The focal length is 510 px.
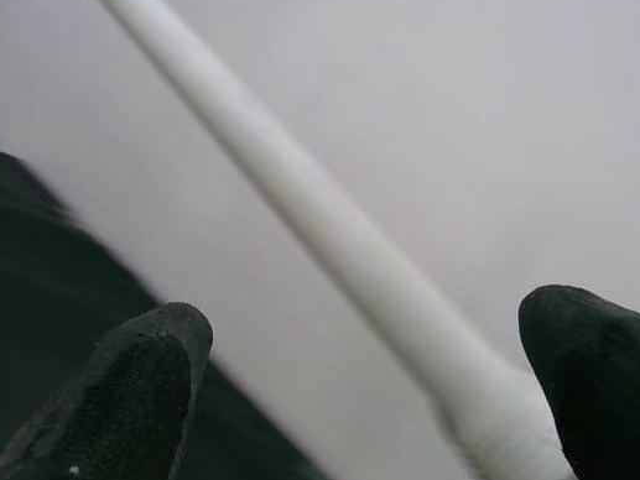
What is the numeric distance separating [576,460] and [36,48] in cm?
99.8

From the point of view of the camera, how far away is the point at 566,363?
0.08 m

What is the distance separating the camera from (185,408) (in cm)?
8.2

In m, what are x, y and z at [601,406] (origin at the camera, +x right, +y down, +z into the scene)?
(0.041, 0.024, 0.072)

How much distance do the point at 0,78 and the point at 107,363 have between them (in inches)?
39.06

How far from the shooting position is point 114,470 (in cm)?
6.1

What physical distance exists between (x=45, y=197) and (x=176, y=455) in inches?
33.16

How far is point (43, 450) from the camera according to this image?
0.06m

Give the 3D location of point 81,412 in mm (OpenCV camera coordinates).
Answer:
(-30, 21, 62)

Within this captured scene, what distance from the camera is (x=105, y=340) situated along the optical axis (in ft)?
0.25

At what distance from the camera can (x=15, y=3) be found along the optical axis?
87.1 cm

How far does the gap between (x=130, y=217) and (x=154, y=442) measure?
79.2 cm

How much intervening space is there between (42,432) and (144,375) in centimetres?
1.5

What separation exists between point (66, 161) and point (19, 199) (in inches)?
4.19

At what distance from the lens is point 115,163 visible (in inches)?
31.99

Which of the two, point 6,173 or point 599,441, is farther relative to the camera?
point 6,173

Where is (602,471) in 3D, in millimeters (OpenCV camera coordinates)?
(42, 35, 73)

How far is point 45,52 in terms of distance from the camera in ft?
2.80

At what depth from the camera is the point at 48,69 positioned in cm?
84.4
